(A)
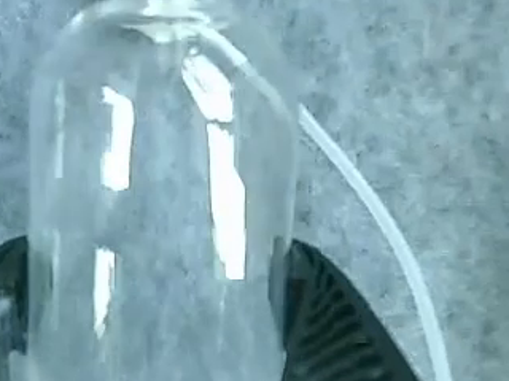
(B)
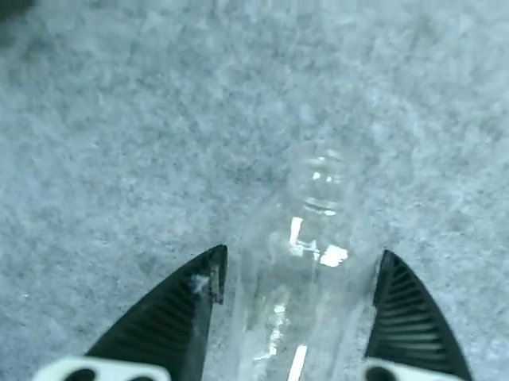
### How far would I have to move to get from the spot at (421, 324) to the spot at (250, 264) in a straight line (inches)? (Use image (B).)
2.5

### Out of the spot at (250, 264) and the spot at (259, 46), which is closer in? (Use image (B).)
spot at (259, 46)

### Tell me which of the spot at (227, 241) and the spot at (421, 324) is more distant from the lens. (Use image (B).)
spot at (227, 241)

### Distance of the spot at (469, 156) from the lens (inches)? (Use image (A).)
6.5

